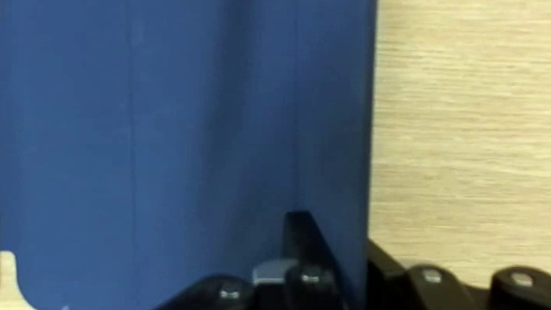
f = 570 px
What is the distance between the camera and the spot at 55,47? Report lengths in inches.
7.4in

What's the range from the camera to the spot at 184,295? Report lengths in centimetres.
11.6cm

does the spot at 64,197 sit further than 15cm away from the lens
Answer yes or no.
Yes

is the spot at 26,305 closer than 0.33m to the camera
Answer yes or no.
Yes

